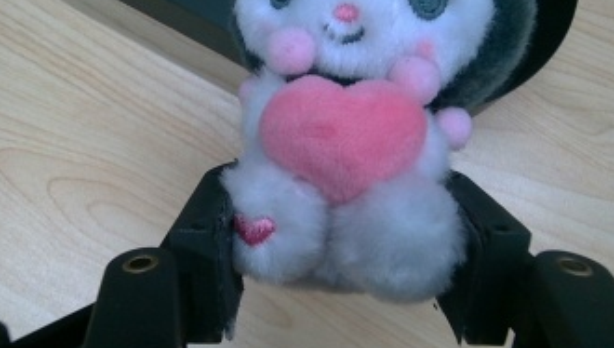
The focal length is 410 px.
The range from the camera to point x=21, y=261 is 17.2 cm.
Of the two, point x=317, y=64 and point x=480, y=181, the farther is point x=480, y=181.
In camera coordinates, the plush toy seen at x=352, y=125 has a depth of 6.5 cm.
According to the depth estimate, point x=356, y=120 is 6.6 cm from the camera.
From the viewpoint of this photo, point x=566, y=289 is 6.3 cm away.
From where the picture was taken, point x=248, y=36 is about 8.1 cm away.
